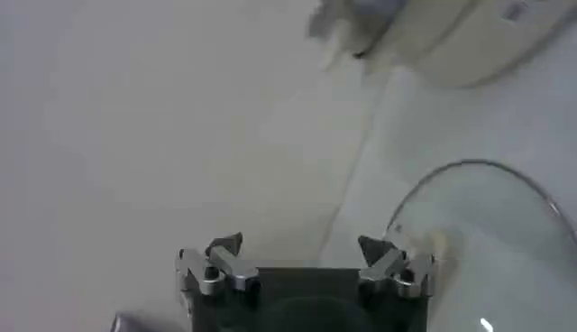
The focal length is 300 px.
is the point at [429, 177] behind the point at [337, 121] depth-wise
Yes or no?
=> No
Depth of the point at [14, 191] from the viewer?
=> Roughly 0.705 m
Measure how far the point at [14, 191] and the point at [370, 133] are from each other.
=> Roughly 0.851 m
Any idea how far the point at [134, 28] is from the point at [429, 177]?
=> Roughly 0.649 m
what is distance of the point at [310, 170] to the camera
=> Roughly 0.721 m
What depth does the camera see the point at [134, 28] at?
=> Roughly 0.633 m
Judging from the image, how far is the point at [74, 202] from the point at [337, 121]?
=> Roughly 0.664 m
